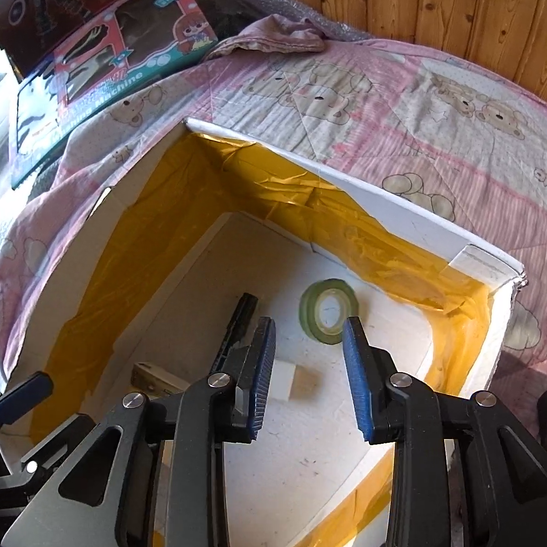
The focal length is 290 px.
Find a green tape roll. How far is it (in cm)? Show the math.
Position in the image: (328, 303)
Edges: (309, 337), (344, 281)
Size in the image = √((344 − 309)² + (337 − 281)²) = 66 px
Actual size ≈ 5.3 cm
Distance from the camera = focal length × actual size ÷ size in the image = 290 × 5.3 ÷ 66 = 23.3 cm
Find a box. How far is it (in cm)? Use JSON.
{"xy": [217, 215], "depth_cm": 25.8}
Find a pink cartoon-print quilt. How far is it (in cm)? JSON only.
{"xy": [419, 122], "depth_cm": 31.0}
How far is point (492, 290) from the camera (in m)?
0.125
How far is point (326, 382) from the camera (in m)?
0.203
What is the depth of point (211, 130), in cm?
16.3
